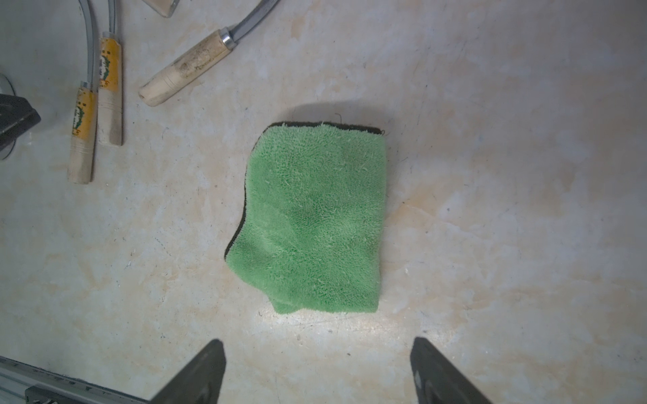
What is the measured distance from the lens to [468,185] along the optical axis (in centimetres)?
18.6

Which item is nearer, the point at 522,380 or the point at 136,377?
the point at 522,380

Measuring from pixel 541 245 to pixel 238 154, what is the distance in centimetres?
28.8

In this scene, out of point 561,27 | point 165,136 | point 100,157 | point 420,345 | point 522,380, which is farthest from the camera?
point 100,157

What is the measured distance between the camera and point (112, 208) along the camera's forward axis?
1.104 ft

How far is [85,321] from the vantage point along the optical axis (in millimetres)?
378

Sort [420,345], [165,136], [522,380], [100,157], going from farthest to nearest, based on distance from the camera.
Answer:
[100,157], [165,136], [522,380], [420,345]

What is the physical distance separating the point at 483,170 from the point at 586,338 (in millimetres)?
137

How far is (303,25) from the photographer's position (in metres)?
0.223

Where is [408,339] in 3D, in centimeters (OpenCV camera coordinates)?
(8.2, 10.8, 21.1)

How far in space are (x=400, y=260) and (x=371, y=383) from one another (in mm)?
120

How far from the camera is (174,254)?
0.301 m

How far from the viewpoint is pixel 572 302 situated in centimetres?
16.9

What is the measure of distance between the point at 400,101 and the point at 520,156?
3.96 inches

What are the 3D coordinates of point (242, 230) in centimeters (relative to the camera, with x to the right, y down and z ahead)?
(-7.6, 1.4, 22.2)

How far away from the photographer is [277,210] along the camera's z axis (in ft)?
0.630

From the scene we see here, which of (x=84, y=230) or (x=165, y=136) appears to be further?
(x=84, y=230)

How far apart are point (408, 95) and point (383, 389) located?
0.257 metres

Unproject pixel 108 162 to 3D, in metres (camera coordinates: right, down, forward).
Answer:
(-0.312, -0.072, 0.334)

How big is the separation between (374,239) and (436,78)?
13.5 centimetres

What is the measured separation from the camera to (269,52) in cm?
23.7

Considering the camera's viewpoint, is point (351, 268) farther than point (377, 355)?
No

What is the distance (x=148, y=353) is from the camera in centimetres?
33.2
